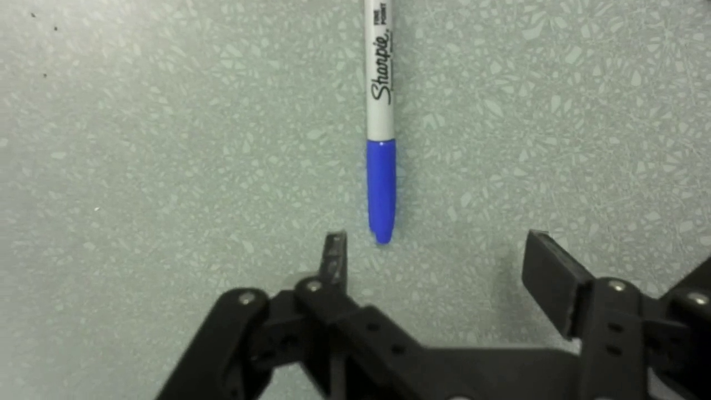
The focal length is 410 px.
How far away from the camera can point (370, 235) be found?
8.12 inches

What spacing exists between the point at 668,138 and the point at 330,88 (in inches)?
5.46

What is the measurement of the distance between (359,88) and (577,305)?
0.119m

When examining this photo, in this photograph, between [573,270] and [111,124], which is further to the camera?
[111,124]

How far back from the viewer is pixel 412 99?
177mm

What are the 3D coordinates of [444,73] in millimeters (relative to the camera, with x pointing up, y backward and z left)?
(54, -170, -36)

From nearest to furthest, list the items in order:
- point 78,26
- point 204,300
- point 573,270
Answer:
point 573,270 → point 78,26 → point 204,300

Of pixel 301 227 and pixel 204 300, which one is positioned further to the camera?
pixel 204 300

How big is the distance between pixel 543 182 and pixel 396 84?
7.7 cm

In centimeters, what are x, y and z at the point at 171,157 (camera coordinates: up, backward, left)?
(2.3, -21.4, 9.8)

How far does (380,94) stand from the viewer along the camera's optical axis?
0.565 ft

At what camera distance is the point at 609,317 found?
0.319 ft

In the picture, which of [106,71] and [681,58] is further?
[106,71]

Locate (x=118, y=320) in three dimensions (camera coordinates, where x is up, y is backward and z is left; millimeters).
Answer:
(-79, -270, 158)

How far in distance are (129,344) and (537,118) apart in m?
0.285

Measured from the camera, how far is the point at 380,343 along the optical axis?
88mm

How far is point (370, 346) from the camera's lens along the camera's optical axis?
0.286ft

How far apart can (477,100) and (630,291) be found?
0.300ft

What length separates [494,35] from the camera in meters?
0.161

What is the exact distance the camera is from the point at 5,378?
12.67 inches

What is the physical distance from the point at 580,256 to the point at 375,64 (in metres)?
0.126

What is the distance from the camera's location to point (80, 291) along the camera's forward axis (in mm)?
267

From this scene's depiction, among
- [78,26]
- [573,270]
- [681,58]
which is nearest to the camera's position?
[573,270]
